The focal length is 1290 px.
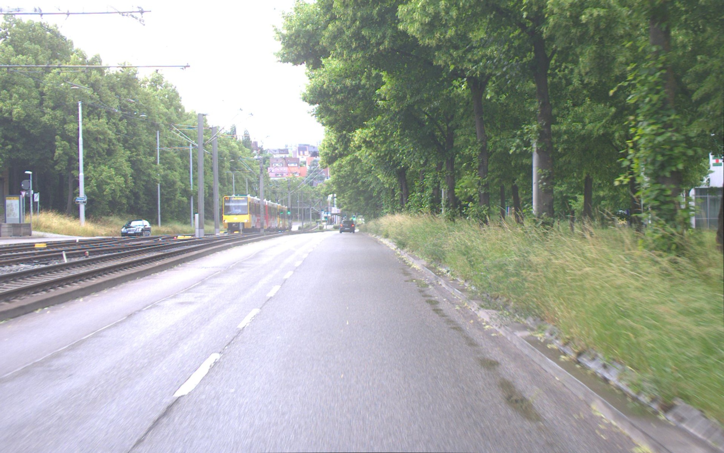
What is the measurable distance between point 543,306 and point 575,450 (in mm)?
7343

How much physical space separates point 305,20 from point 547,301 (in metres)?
20.0

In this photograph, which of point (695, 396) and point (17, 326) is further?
point (17, 326)

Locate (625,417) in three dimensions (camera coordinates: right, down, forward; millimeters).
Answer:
(1873, 1367, 9099)

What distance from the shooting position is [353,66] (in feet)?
118

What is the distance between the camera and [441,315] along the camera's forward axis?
714 inches

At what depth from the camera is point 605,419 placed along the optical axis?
9.09 m

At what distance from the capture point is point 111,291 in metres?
22.1

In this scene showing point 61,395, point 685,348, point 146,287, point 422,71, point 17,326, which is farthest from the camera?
point 422,71

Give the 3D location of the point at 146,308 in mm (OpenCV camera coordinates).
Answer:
(-3090, 1242, 18742)

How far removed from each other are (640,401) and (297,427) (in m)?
2.63

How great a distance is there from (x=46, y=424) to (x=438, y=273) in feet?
67.0

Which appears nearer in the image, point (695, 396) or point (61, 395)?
point (695, 396)

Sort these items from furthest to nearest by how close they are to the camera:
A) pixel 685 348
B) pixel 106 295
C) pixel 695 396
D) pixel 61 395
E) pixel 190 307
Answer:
1. pixel 106 295
2. pixel 190 307
3. pixel 61 395
4. pixel 685 348
5. pixel 695 396

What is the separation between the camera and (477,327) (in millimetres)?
16370

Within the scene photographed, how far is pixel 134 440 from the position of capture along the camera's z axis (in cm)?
824

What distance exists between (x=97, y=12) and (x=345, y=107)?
9380 millimetres

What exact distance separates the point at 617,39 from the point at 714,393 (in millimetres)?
14180

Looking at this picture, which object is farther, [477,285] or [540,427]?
[477,285]

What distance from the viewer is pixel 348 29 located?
108ft

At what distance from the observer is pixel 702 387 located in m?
7.90

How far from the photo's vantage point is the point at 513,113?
3692 cm

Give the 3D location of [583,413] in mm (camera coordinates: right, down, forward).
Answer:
(1650, 1404, 9522)
